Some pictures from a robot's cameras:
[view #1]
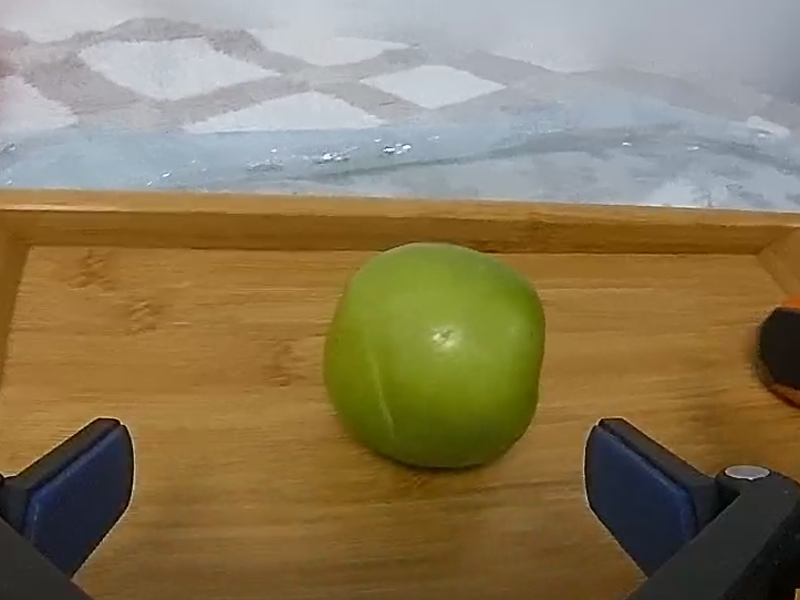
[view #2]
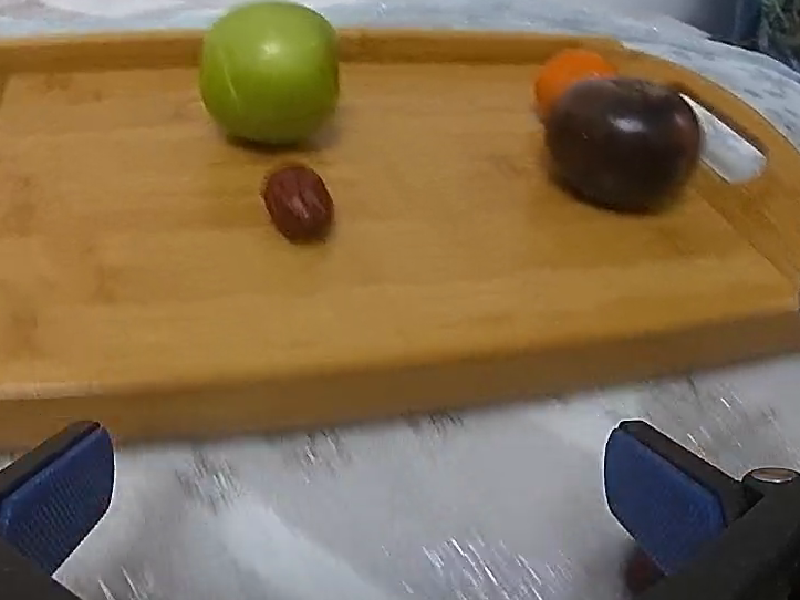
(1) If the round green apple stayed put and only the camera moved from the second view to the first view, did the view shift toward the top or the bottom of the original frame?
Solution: The top
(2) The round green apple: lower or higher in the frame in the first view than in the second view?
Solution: Lower
